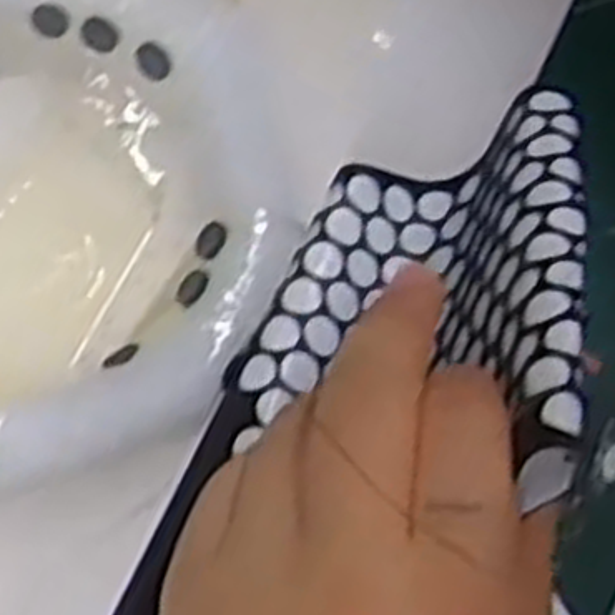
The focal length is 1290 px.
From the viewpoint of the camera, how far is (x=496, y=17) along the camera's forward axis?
37.8cm

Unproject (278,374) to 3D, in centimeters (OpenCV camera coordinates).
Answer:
(-0.7, 1.6, 30.6)

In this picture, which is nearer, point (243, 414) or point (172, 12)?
point (243, 414)

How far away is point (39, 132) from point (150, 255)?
5.0 cm

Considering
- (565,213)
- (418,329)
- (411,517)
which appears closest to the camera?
(411,517)

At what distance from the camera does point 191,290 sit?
0.33 metres

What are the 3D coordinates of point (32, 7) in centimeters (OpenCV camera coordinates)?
(-7.3, -8.0, 33.7)

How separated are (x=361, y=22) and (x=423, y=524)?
197mm

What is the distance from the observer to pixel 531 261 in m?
0.27

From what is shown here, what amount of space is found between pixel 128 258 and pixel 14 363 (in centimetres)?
4.4

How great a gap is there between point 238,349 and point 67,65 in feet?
0.35

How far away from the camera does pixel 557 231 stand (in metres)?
0.27

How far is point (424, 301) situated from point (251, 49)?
0.388 ft

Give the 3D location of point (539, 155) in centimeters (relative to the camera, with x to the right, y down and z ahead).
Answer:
(5.3, -3.5, 29.7)

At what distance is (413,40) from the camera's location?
1.242 feet

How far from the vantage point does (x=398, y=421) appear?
9.22 inches

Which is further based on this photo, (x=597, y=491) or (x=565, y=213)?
(x=597, y=491)

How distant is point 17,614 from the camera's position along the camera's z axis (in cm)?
32.7

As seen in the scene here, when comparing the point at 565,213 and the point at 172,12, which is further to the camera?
the point at 172,12

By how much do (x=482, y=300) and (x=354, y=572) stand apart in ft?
0.26

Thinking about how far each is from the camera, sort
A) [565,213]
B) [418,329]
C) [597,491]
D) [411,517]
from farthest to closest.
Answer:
[597,491]
[565,213]
[418,329]
[411,517]

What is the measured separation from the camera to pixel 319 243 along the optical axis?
32.2 centimetres

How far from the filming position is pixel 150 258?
35.7cm
